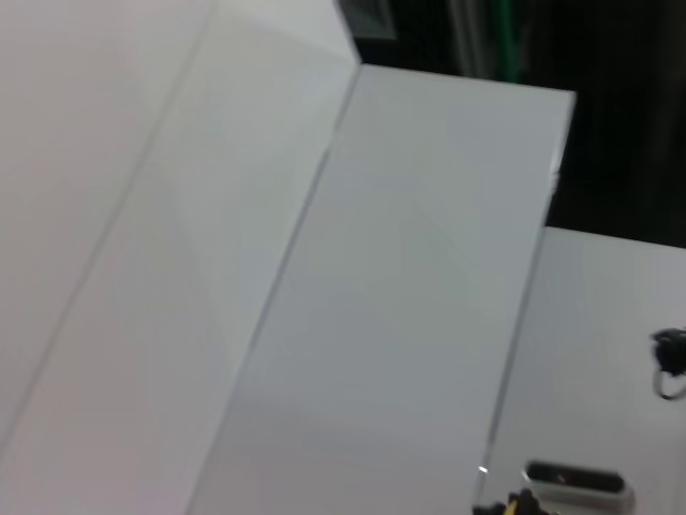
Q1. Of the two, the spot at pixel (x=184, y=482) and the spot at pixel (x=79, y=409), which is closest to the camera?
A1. spot at pixel (x=79, y=409)

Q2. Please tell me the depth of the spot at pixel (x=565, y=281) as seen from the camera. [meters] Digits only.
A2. 1.691

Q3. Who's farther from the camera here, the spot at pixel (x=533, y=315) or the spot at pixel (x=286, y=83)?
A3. spot at pixel (x=533, y=315)

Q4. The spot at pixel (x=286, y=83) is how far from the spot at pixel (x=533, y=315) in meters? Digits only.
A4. 0.965

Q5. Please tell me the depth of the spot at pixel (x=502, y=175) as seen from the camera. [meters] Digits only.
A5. 1.105

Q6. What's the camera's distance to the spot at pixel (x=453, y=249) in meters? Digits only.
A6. 1.066

